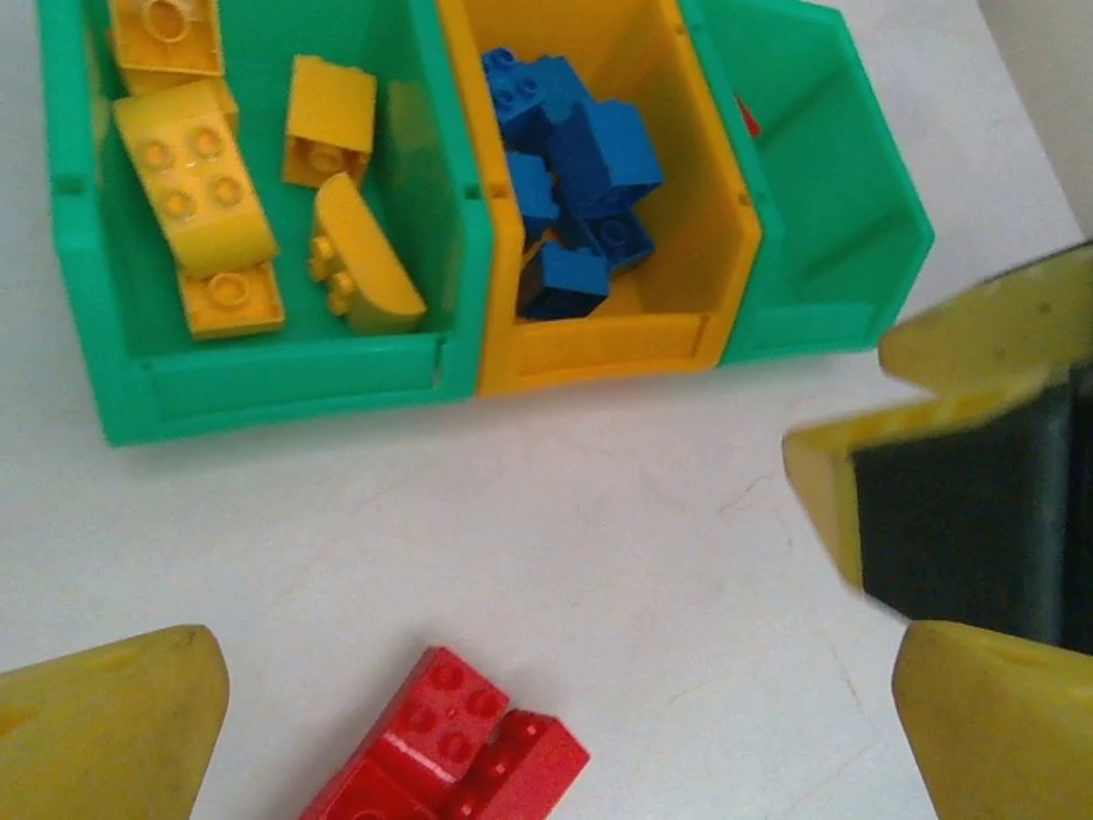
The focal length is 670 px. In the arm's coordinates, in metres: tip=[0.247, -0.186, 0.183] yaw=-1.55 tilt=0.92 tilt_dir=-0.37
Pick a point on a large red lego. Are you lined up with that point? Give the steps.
Large red lego: pixel (453, 752)
Where the gripper would land, going straight down: (346, 668)
Offset right in the picture ≈ 0.033 m
Offset up in the picture ≈ -0.027 m
Picture right, in the arm's axes = (cos(yaw), sin(yaw)) = (cos(-1.55), sin(-1.55)) = (0.021, -1.000)
Picture up, in the arm's axes = (-sin(yaw), cos(yaw)) = (1.000, 0.021)
Move = offset right × picture right + offset up × picture up = 0.033 × (0.021, -1.000) + (-0.027) × (1.000, 0.021) = (-0.026, -0.034) m
New position = tip + move = (0.247, -0.186) + (-0.026, -0.034) = (0.221, -0.220) m
Length of the move = √((-0.026)² + (-0.034)²) = 0.043 m
Lined up (within 0.02 m)? 0.043 ≥ 0.02, so no
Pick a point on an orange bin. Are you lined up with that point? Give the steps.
Orange bin: pixel (598, 342)
Where the gripper would land, going straight down: (346, 668)
Offset right in the picture ≈ 0.079 m
Offset up in the picture ≈ 0.122 m
Picture right, in the arm's axes = (cos(yaw), sin(yaw)) = (cos(-1.55), sin(-1.55)) = (0.021, -1.000)
Picture up, in the arm's axes = (-sin(yaw), cos(yaw)) = (1.000, 0.021)
Move = offset right × picture right + offset up × picture up = 0.079 × (0.021, -1.000) + 0.122 × (1.000, 0.021) = (0.124, -0.076) m
New position = tip + move = (0.247, -0.186) + (0.124, -0.076) = (0.371, -0.262) m
Length of the move = √(0.124² + (-0.076)²) = 0.145 m
Lined up (within 0.02 m)? 0.145 ≥ 0.02, so no
